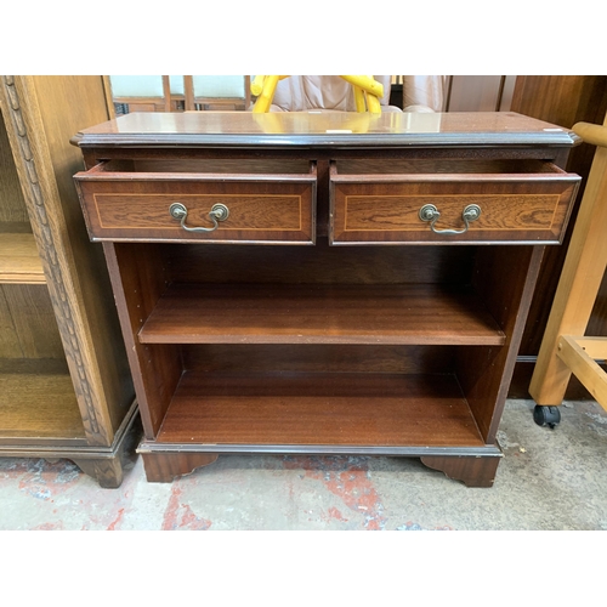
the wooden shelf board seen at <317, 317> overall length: 2.5 ft
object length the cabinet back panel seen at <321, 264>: 2.4 ft
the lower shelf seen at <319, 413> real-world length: 2.4 ft
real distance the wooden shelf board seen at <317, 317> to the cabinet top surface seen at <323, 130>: 1.3 ft
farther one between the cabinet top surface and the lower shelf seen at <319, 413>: the lower shelf
